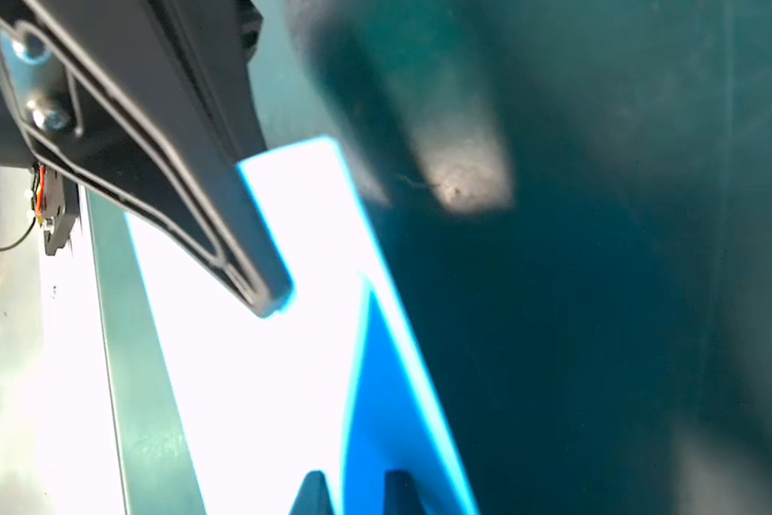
Input: Fingertips to the raised paper near 394,388: how far? I need it in cm.
Output: 2.4 centimetres
